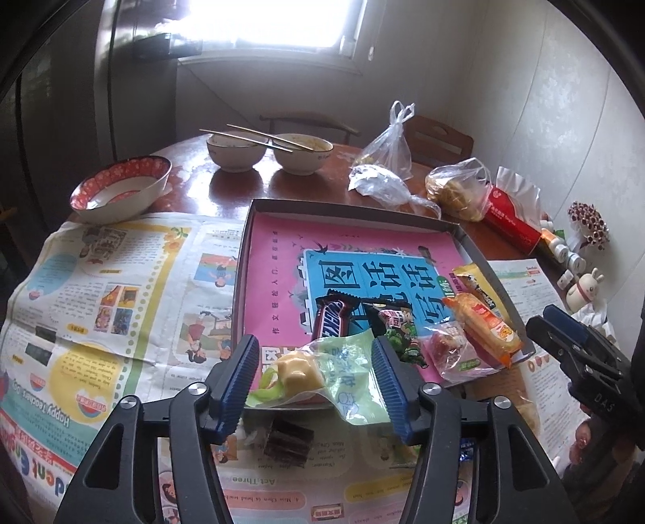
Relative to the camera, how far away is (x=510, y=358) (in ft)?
0.601

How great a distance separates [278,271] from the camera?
0.788 feet

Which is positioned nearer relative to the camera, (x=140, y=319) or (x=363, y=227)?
(x=140, y=319)

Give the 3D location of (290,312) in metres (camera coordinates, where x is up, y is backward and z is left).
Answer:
(-0.031, -0.213, 0.024)

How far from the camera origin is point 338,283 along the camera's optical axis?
9.67 inches

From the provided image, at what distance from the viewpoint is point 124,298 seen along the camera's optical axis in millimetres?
186

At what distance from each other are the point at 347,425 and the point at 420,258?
0.726 ft

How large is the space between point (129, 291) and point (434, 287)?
33.0cm

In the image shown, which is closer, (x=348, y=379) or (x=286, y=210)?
(x=348, y=379)

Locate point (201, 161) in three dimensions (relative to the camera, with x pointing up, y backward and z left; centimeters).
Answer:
(22.9, -42.3, 23.2)

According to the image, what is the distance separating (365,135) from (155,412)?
1.391 metres

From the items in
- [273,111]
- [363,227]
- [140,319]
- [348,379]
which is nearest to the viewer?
[348,379]

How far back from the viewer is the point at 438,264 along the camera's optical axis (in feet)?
0.985

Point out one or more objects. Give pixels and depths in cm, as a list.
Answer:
- pale-green wrapped yellow pastry (300,373): 13.8 cm

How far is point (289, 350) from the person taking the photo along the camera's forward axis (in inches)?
7.38

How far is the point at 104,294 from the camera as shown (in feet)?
0.595

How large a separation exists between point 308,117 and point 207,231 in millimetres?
1060

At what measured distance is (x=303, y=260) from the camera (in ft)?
0.846
